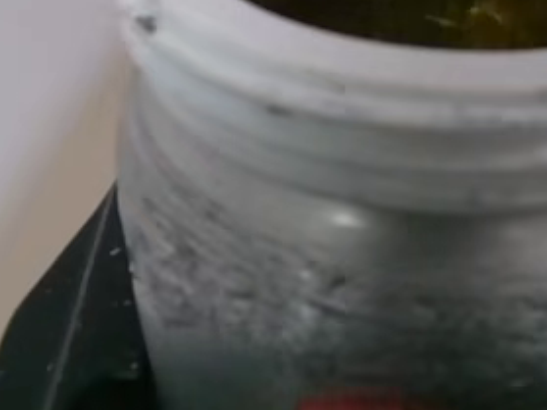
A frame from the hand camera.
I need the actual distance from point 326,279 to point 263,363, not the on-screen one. Roughly 0.8 centimetres in a straight line.
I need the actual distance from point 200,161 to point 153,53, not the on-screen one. Roughly 0.8 centimetres in a straight line.
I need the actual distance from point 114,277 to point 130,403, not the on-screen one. Roughly 1.2 centimetres in a straight line.
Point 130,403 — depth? 6.3 centimetres or so.
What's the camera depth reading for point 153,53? Roughly 5.4 centimetres.
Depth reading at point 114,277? Looks like 7.0 centimetres.
